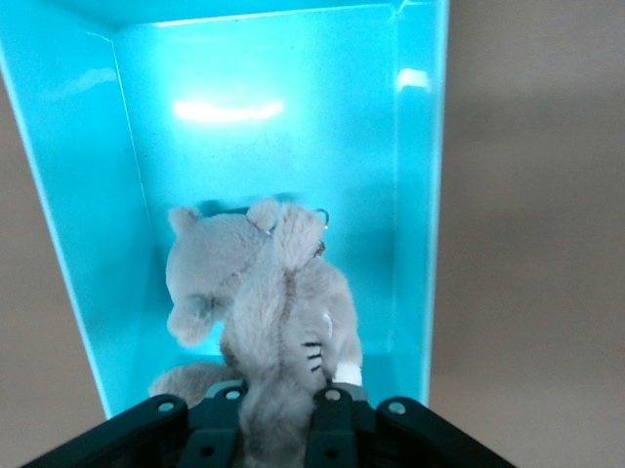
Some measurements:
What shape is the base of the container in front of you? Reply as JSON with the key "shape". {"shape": "rectangular"}
Next: the blue container located at x=420, y=195 or the point located at x=288, y=322, which is closer to the camera? The point located at x=288, y=322
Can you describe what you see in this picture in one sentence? Soft, furry grey plush material with rounded ears and a small metal ring is between my gripper's fingers and in a bright blue container, which rests on a plain brownish surface.
closer one? the spot at x=511, y=405 / the spot at x=245, y=374 The spot at x=245, y=374
Which of the spot at x=307, y=196 and the spot at x=571, y=399 is at the greater distance from the camera? The spot at x=571, y=399
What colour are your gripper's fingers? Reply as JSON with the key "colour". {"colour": "black"}
